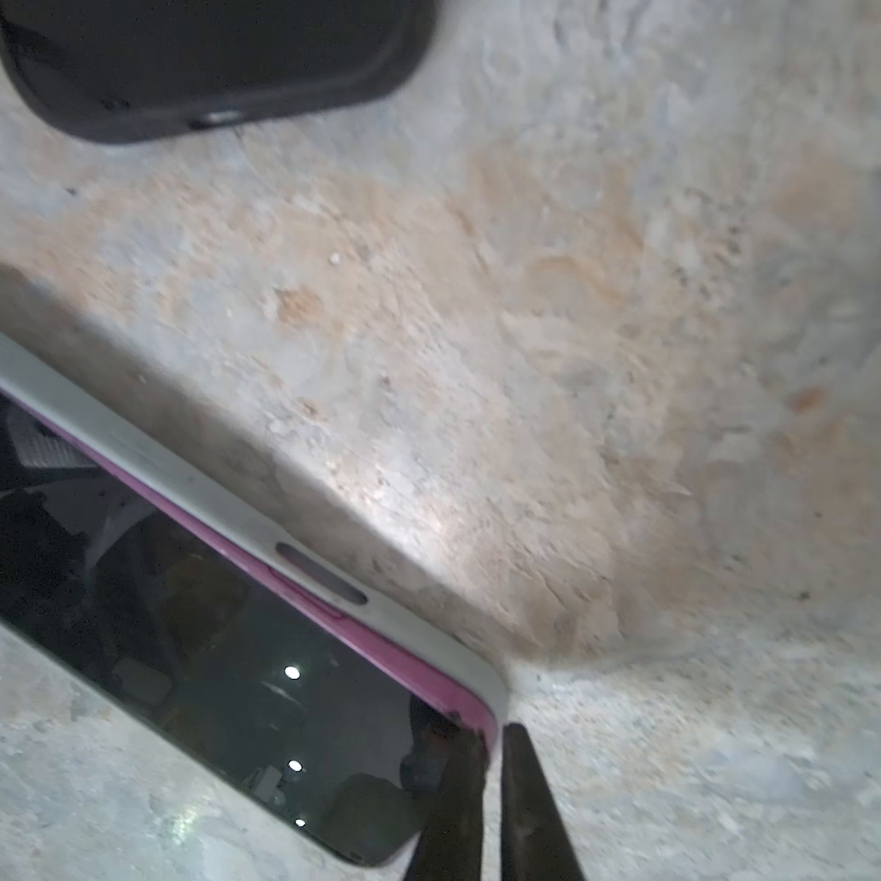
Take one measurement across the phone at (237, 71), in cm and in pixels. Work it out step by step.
True span ≈ 6.8 cm
Endpoints: (6, 71), (412, 71)
Span in pixels = 412 − 6 = 406 px
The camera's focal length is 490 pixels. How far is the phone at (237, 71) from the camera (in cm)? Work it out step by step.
Distance = focal length × true span / span in pixels = 490 × 6.8 / 406 = 8.2 cm
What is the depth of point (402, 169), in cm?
8.3
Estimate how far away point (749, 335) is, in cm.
8.1
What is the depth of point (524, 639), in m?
0.109
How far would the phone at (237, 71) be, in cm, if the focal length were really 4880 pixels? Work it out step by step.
Distance = focal length × true span / span in pixels = 4880 × 6.8 / 406 = 81.7 cm
